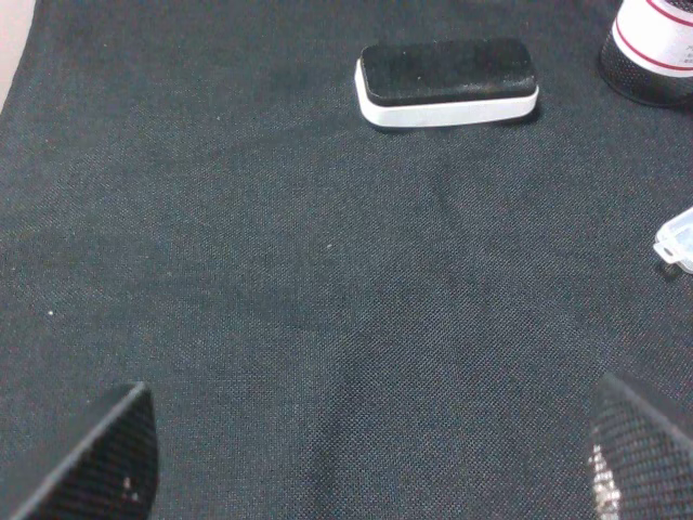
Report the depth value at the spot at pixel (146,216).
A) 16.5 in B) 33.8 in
A)
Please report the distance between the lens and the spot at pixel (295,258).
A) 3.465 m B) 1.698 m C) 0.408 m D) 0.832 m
C)
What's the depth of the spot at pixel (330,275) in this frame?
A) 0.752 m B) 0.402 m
B)
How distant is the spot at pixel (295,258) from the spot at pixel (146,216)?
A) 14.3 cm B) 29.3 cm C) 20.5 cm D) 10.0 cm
D)
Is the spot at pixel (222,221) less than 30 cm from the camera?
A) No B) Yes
A)
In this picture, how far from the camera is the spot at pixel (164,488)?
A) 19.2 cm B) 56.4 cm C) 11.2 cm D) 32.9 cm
D)
